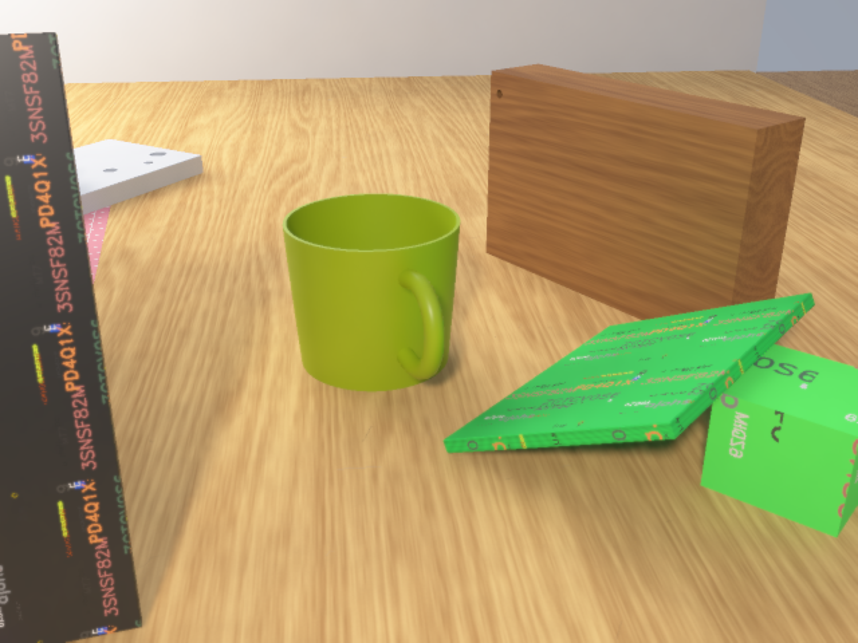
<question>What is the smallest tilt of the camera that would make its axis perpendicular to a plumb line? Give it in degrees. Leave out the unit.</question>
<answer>25</answer>
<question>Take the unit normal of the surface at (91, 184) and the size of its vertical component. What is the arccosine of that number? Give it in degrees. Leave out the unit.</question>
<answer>2</answer>
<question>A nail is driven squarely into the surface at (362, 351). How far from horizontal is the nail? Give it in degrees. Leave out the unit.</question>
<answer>4</answer>
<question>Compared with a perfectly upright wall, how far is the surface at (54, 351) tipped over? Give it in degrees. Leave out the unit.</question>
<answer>14</answer>
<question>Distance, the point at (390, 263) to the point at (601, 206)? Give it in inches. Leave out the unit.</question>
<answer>7.0</answer>
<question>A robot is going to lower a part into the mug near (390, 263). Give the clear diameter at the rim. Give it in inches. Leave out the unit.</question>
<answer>3.6</answer>
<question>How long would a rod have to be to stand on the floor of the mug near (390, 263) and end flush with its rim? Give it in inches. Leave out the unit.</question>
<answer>2.9</answer>
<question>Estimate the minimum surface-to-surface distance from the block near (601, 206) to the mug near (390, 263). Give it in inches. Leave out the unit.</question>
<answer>4.4</answer>
